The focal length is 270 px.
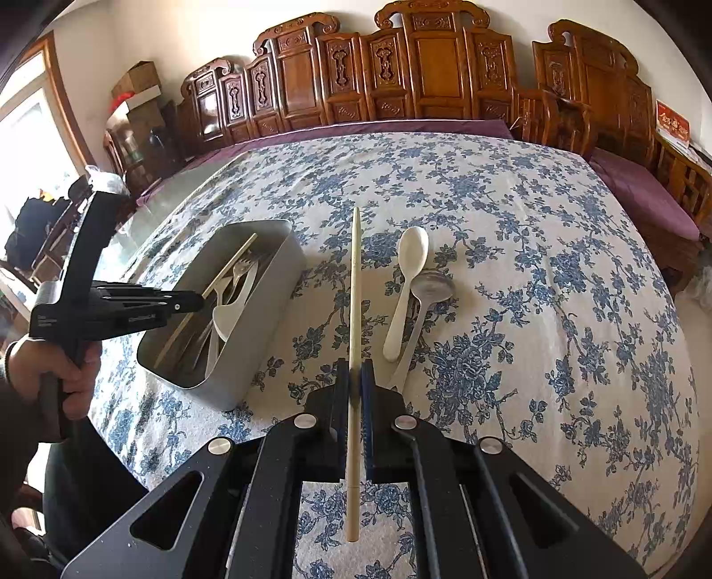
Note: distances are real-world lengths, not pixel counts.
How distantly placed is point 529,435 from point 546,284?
15.7cm

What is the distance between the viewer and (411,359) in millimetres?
220

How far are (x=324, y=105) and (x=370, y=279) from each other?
4.223ft

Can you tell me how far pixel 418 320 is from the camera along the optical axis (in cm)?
23.5

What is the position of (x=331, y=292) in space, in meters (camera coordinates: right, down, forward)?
(-0.024, -0.009, 0.285)

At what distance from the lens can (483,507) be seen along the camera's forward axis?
49mm

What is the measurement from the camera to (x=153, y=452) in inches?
7.54

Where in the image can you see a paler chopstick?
(355, 303)

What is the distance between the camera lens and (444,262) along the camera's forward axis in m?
0.282

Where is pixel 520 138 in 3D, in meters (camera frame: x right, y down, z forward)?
(0.622, -0.607, 0.755)

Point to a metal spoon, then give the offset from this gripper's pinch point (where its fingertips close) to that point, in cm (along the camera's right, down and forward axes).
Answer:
[430,292], offset (7.1, -4.4, 12.6)

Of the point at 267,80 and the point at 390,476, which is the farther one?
the point at 267,80

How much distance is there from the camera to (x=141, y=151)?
48.50 inches

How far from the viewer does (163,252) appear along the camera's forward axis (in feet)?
1.408

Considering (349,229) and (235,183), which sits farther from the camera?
(235,183)

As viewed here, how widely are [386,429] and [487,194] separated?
39.0 centimetres

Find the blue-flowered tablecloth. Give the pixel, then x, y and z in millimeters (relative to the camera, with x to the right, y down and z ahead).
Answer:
[534, 267], at (199, -36, 254)

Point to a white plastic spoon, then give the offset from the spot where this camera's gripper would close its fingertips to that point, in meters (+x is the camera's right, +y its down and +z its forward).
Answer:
(407,285), offset (0.051, -0.051, 0.135)

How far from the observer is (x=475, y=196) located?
35.5 cm

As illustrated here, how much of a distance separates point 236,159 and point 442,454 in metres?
0.881

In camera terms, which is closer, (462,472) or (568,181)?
(462,472)
